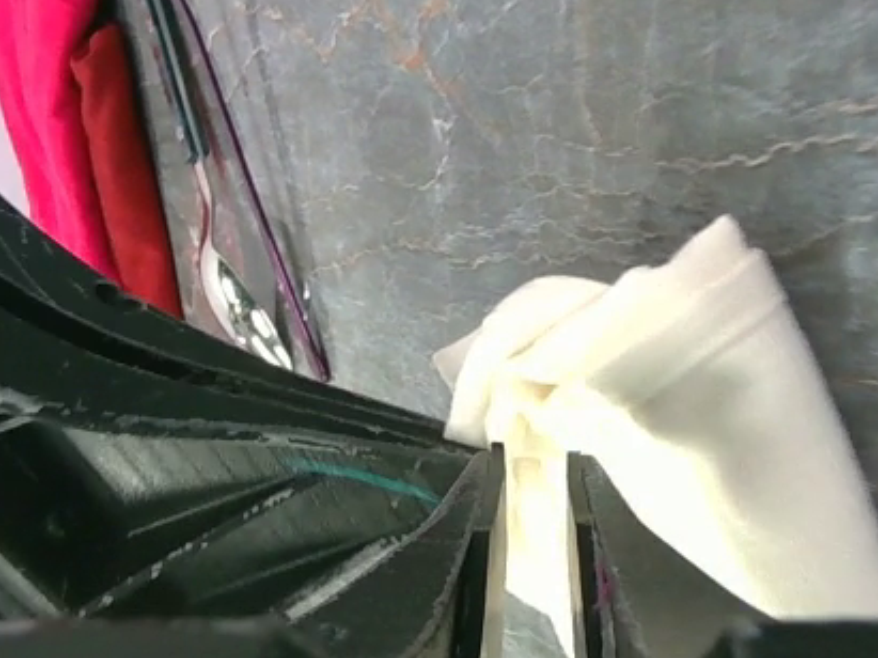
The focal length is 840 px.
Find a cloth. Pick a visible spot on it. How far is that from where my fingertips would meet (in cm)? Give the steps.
Where the fingertips would meet: at (536, 473), depth ≈ 14.9 cm
Cloth: at (120, 163), depth ≈ 40.4 cm
Ahead = object depth − fingertip depth = 40.4 − 14.9 = 25.5 cm
Right of the fingertips ≈ -20.6 cm
Down from the fingertips ≈ -11.5 cm
Distance = √(ahead² + right² + down²) = √(25.5² + (-20.6)² + (-11.5)²) = 34.7 cm
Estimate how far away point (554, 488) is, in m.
0.17
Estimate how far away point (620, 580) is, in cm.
8.9
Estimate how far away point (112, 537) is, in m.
0.16
